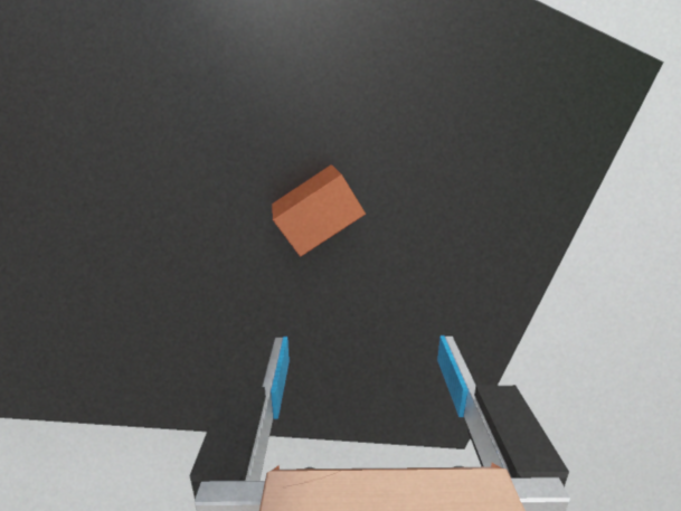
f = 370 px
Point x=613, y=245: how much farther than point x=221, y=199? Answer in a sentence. The distance from the camera to point x=613, y=245 exceeds that to point x=221, y=199 by 90.2 cm.
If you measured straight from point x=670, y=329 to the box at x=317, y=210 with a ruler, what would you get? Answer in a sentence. The estimated distance from the box at x=317, y=210 to point x=670, y=329 is 176.5 cm.
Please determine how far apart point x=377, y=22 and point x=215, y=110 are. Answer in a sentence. The straight-line distance between point x=377, y=22 and point x=215, y=110 is 15.4 cm.
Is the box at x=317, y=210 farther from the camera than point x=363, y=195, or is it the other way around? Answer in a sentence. Of the box at x=317, y=210 and point x=363, y=195, the one farther from the camera is point x=363, y=195.
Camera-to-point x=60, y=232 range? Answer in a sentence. From where the picture was taken, point x=60, y=232 is about 32.6 cm away.
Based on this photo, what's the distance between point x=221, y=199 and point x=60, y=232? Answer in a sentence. The distance separating point x=221, y=199 and point x=60, y=232 is roughly 13.9 cm.
